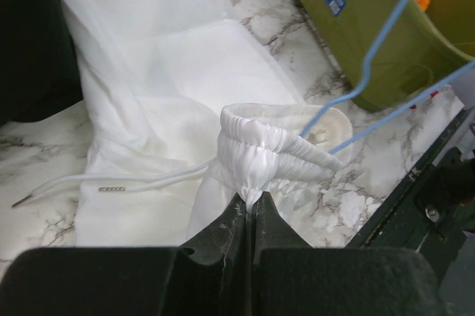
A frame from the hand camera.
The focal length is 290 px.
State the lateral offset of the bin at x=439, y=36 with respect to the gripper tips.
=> Right: 21.1 centimetres
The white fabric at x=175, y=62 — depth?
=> Approximately 34.3 centimetres
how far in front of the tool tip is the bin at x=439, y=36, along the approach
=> Approximately 24.4 centimetres
